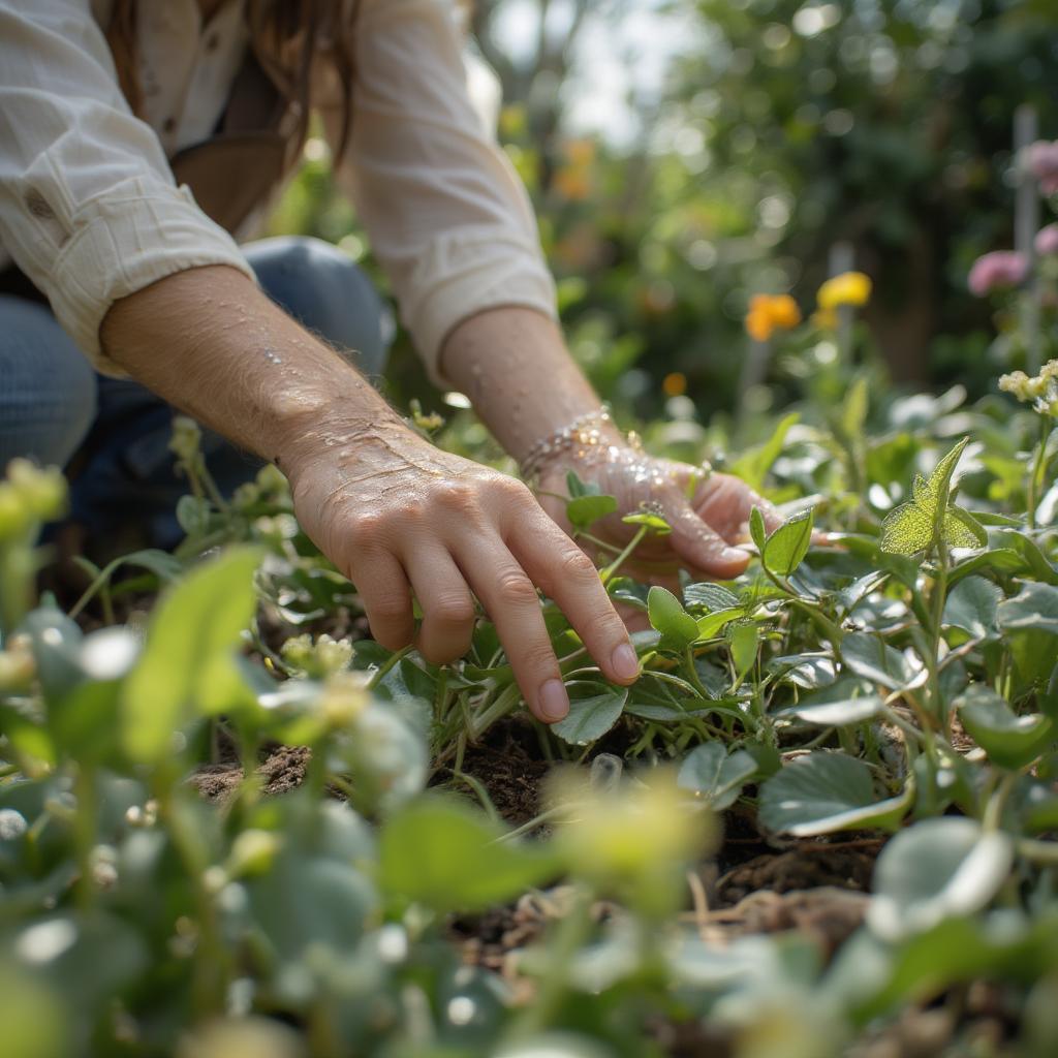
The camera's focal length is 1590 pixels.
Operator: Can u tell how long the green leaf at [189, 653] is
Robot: 2.6 inches
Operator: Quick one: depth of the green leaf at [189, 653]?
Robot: 17.6 inches
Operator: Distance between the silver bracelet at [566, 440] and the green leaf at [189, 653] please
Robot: 16.8 inches
